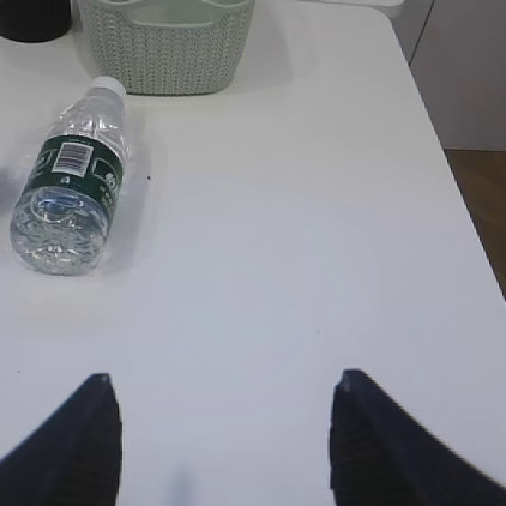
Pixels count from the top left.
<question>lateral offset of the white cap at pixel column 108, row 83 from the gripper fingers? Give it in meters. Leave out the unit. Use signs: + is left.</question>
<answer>0.085</answer>
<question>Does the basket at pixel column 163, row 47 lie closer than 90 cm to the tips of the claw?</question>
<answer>Yes.</answer>
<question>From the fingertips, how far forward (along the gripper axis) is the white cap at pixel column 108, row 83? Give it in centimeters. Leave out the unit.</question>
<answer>39.8</answer>
